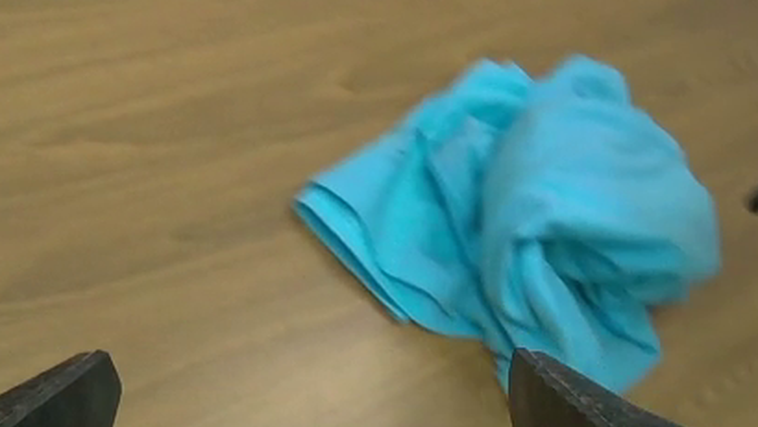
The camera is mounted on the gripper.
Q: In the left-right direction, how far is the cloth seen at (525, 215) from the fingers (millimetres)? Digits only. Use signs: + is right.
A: 100
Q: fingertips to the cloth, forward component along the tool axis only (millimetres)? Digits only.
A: 174
